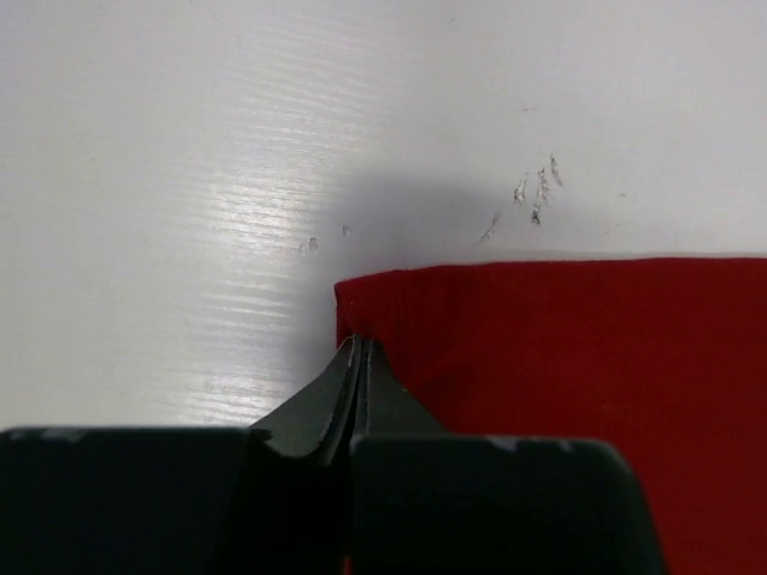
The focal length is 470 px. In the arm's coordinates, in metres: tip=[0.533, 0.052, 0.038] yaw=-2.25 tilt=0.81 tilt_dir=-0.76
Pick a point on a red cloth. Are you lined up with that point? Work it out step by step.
Red cloth: pixel (640, 356)
Going straight down, the gripper lands at: (360, 334)
Gap right in the image ≈ 0.103 m
Gap up in the image ≈ -0.007 m
Image right, in the arm's axes = (cos(yaw), sin(yaw)) = (cos(-2.25), sin(-2.25)) = (-0.628, -0.778)
Image up, in the arm's axes = (-sin(yaw), cos(yaw)) = (0.778, -0.628)
Move = gap right × image right + gap up × image up = 0.103 × (-0.628, -0.778) + (-0.007) × (0.778, -0.628) = (-0.070, -0.076) m
Target = tip + move = (0.533, 0.052) + (-0.070, -0.076) = (0.463, -0.024) m
Distance to move = √((-0.070)² + (-0.076)²) = 0.103 m
Lined up (within 0.02 m)? 0.103 ≥ 0.02, so no
